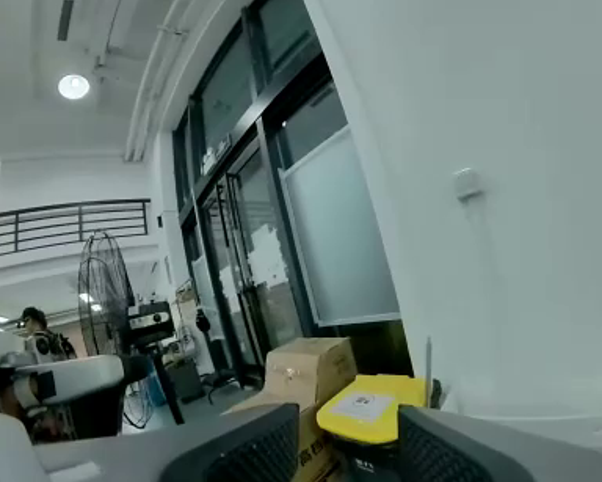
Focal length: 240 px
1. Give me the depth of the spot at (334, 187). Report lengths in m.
About 1.539 m
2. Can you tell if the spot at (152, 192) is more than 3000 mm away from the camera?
Yes
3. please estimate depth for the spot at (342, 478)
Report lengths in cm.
About 80.2 cm
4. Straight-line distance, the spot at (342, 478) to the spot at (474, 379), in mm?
About 852 mm
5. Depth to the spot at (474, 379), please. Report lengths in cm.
About 61.2 cm
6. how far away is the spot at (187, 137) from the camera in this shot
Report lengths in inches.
About 149.6 in
